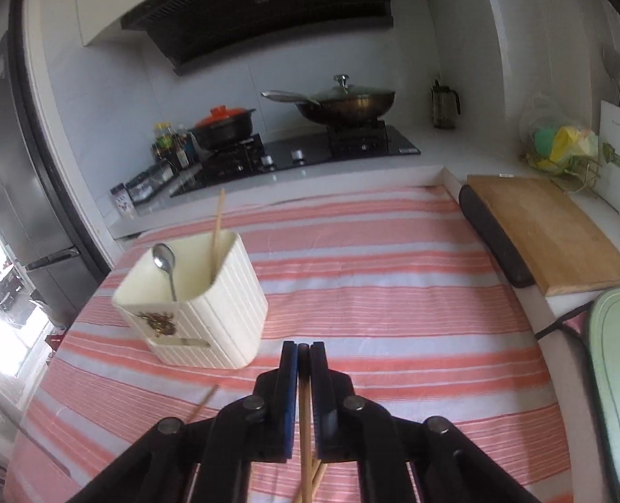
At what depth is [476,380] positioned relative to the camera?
22.7cm

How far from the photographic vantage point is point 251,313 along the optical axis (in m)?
0.323

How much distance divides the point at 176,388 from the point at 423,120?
1.214 meters

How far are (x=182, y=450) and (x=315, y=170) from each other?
0.658 m

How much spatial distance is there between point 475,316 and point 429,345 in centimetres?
7.9

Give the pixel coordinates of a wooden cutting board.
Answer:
(546, 235)

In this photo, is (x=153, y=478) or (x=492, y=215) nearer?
(x=153, y=478)

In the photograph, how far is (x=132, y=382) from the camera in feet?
0.997

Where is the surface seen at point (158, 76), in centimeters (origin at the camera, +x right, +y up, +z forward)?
(-69.3, 84.4, 93.9)

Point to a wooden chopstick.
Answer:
(305,434)

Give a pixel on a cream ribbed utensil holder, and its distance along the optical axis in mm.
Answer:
(193, 306), 240 mm

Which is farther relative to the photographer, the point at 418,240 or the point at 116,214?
the point at 116,214

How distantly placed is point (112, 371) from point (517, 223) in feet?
2.184

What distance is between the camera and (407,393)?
24.0cm

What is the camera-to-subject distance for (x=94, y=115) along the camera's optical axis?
66.1cm

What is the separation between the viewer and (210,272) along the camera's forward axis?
368 mm

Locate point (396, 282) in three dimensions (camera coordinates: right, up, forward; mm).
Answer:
(122, -42, 369)

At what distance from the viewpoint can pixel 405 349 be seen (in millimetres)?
282

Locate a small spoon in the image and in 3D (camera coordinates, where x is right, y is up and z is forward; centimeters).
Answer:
(165, 262), at (-20.9, -1.2, 35.7)

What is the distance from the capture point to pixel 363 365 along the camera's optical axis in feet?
0.912

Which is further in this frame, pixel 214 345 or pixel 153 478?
pixel 214 345
